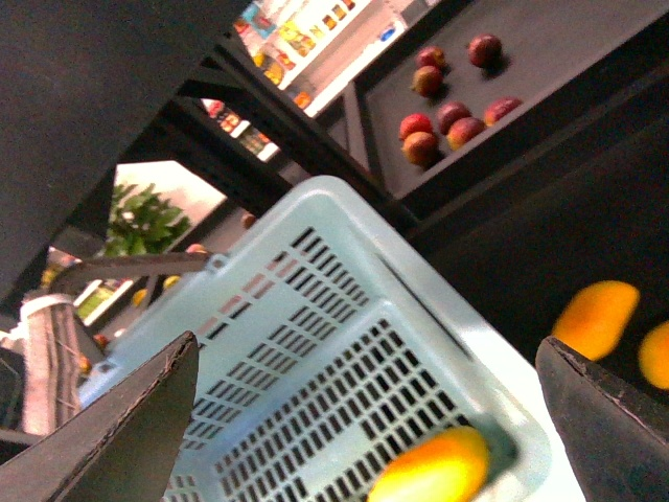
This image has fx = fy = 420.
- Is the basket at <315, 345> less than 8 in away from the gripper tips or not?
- No
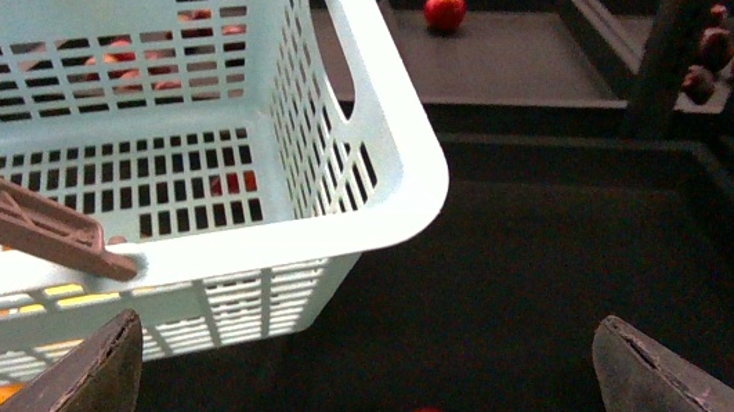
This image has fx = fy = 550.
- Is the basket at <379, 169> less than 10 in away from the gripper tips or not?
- Yes
